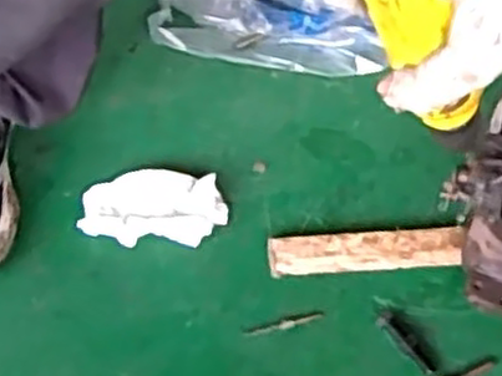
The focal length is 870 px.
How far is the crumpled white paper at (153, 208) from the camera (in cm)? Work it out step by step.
Opposite edges: (77, 221), (228, 219)
True size ≈ 14.4 cm
Size in the image = √((228 − 77)² + (221 − 219)²) = 151 px
Depth = focal length × true size / size in the image = 870 × 14.4 / 151 = 83.0 cm
